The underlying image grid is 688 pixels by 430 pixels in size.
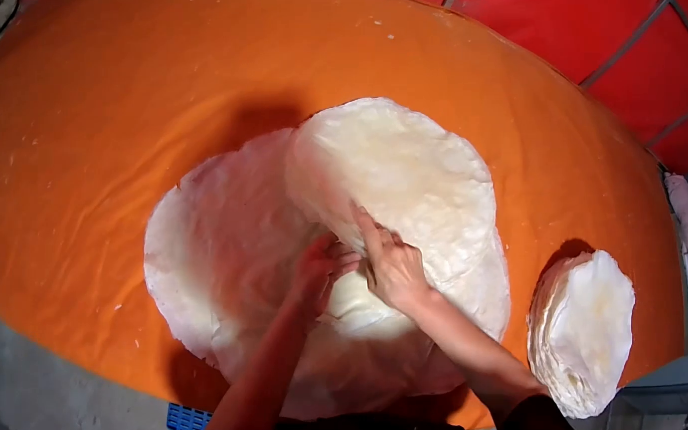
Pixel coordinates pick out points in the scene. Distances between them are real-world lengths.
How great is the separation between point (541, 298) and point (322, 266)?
51.4 cm

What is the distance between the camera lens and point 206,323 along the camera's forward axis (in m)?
0.395

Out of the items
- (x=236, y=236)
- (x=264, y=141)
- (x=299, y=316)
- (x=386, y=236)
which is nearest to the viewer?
(x=299, y=316)

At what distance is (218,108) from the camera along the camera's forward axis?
552 mm

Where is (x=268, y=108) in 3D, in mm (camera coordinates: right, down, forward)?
(-148, -213, 574)

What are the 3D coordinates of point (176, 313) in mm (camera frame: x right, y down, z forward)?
(-250, 145, 392)

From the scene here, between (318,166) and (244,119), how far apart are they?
216 mm

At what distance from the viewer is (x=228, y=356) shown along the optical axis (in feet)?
1.260

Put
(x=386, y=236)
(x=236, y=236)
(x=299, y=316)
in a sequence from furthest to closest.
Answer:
(x=236, y=236), (x=386, y=236), (x=299, y=316)

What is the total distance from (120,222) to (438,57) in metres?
0.859

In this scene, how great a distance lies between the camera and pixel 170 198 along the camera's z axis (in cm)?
45.2

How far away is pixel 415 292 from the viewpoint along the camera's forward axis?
1.225 ft

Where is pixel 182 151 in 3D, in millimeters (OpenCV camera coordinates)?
(-292, -119, 499)

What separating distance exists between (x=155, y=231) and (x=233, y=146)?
0.203 metres

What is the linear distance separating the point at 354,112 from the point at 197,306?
0.436 metres

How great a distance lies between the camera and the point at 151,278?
0.393 meters

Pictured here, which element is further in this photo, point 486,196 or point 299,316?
point 486,196

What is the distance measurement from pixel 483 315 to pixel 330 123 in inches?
17.91

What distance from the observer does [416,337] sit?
0.447m

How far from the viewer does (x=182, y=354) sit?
14.60 inches

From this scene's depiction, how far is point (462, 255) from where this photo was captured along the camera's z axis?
503mm

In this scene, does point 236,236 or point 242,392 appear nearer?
point 242,392
